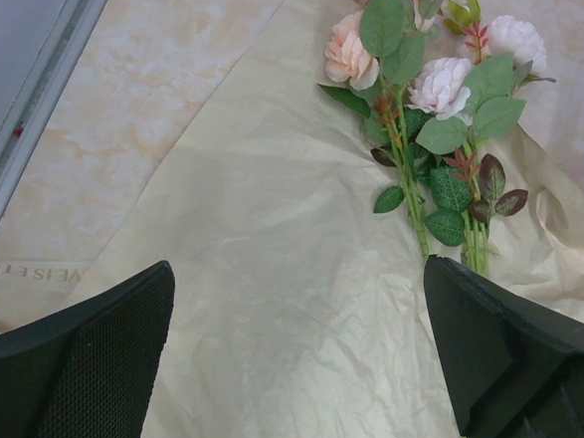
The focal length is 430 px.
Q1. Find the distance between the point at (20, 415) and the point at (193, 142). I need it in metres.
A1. 0.303 metres

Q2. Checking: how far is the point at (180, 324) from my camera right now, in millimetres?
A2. 330 millimetres

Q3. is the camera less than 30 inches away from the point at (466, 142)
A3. Yes

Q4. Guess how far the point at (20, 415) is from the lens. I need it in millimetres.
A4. 68 millimetres

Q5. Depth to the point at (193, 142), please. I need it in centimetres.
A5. 35.4 centimetres

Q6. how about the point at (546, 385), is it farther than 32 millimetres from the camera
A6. Yes

